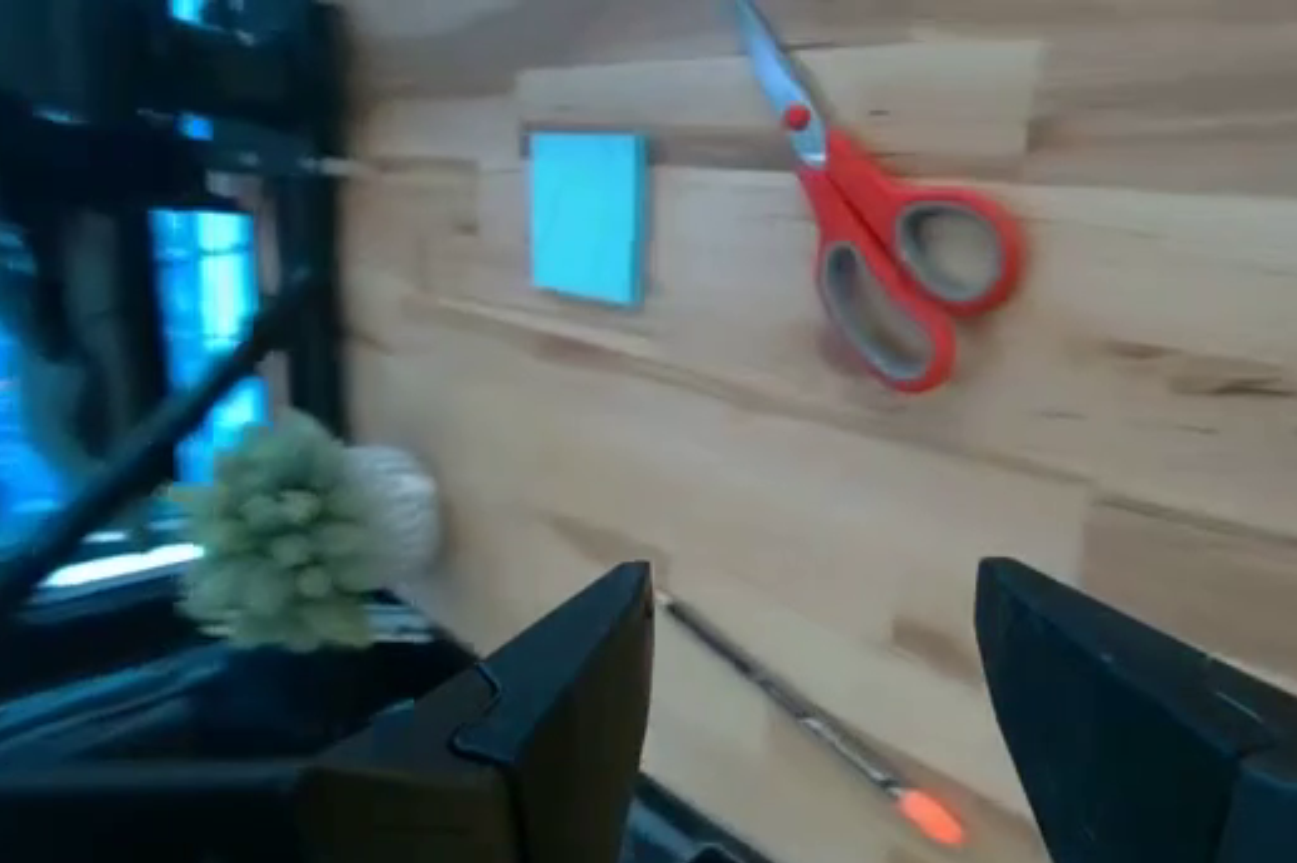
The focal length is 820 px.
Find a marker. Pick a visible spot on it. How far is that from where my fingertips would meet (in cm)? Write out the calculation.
Where the fingertips would meet: pixel (831, 595), depth ≈ 10.9 cm
Marker: pixel (921, 806), depth ≈ 32.4 cm
Ahead = object depth - fingertip depth = 32.4 - 10.9 = 21.5 cm
Right of the fingertips ≈ 5.7 cm
Down from the fingertips ≈ 12.1 cm
Total distance = √(ahead² + right² + down²) = √(21.5² + 5.7² + 12.1²) = 25.3 cm
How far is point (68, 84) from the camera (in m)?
0.444
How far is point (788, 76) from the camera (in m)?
0.312
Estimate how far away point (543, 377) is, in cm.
44.7
